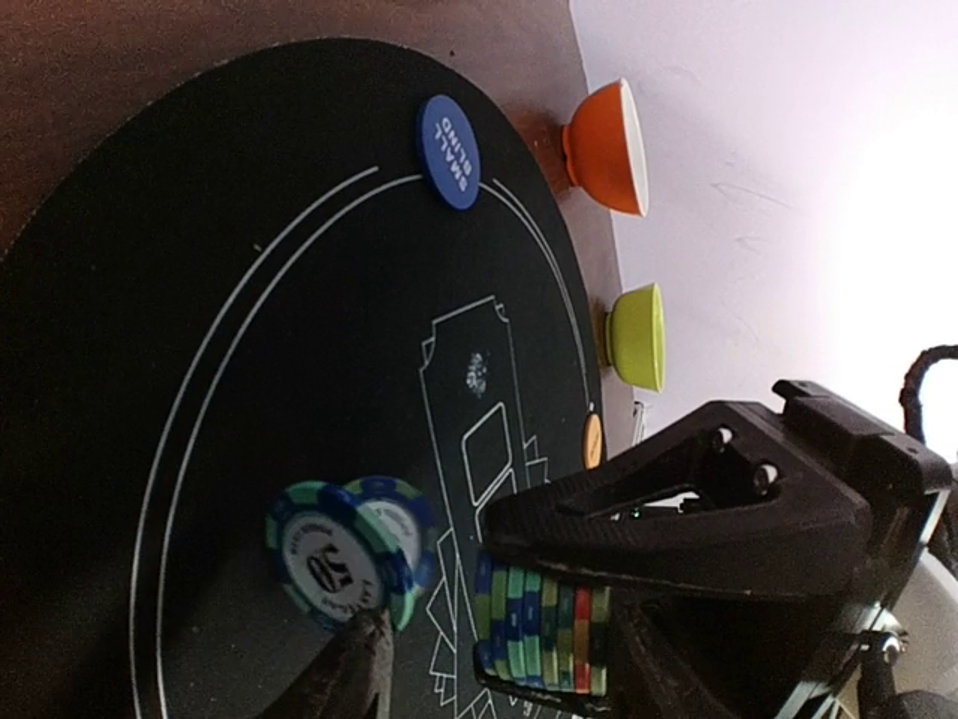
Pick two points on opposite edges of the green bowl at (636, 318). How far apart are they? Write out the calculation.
True size ≈ 9.3 cm
Edge pixels: (634, 291), (634, 385)
Size in the image = 385 − 291 = 94 px
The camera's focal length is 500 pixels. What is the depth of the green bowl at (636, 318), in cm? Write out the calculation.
Depth = focal length × true size ÷ size in the image = 500 × 9.3 ÷ 94 = 49.5 cm
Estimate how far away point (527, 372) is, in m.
0.275
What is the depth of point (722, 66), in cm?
47.2
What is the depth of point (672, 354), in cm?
67.8
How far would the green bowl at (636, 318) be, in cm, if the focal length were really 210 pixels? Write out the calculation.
Depth = focal length × true size ÷ size in the image = 210 × 9.3 ÷ 94 = 20.8 cm
